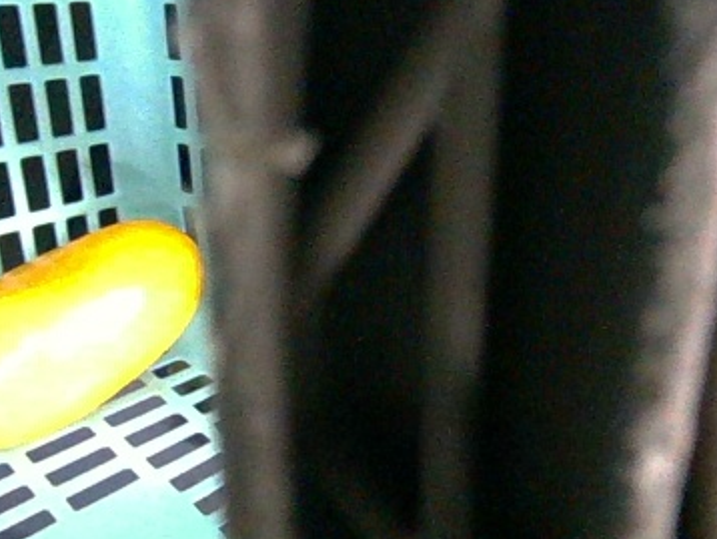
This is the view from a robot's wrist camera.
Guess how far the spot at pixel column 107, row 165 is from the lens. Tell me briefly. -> Along the camera's viewing axis, the spot at pixel column 107, row 165 is 32.4 centimetres out.
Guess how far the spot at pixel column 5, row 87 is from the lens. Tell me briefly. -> Along the camera's viewing axis, the spot at pixel column 5, row 87 is 29.0 centimetres out.
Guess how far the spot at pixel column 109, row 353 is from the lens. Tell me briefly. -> Along the camera's viewing axis, the spot at pixel column 109, row 353 is 29.9 centimetres out.
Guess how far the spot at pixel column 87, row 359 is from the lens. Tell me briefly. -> Along the camera's viewing axis, the spot at pixel column 87, row 359 is 29.5 centimetres out.
